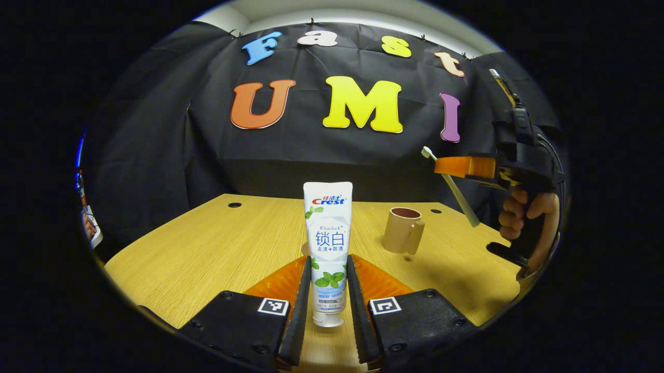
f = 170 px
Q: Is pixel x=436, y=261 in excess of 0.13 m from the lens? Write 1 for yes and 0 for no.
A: 1
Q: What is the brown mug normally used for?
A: It is used for drinking beverages such as coffee or tea.
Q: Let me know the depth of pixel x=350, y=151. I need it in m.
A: 0.657 m.
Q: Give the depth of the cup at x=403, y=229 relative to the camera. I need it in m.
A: 0.293 m.
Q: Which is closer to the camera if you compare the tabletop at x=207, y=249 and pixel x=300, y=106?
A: The tabletop at x=207, y=249.
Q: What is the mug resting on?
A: The wooden table
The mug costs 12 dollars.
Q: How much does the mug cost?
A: 12 dollars
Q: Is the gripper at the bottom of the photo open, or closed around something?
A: Closed around a tube
